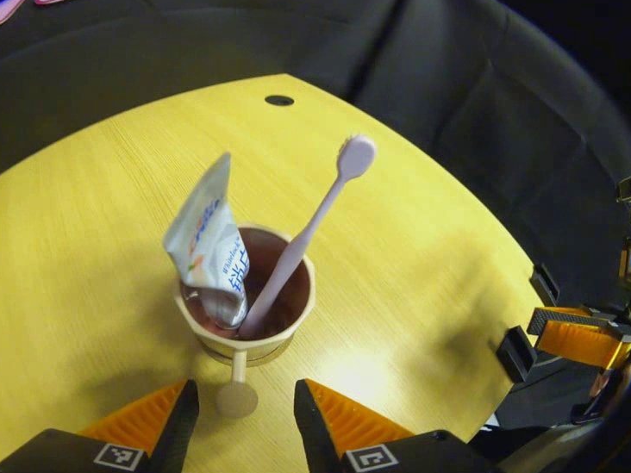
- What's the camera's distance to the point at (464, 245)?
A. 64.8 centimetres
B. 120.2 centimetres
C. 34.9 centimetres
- C. 34.9 centimetres
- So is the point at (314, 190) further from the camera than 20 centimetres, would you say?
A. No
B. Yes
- B. Yes
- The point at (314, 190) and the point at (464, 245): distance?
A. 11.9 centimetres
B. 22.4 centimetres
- B. 22.4 centimetres
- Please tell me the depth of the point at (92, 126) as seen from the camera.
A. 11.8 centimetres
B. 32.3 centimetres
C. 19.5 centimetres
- B. 32.3 centimetres
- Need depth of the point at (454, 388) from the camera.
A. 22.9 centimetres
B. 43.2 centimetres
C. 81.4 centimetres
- A. 22.9 centimetres
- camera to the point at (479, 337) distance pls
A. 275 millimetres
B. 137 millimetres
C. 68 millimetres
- A. 275 millimetres
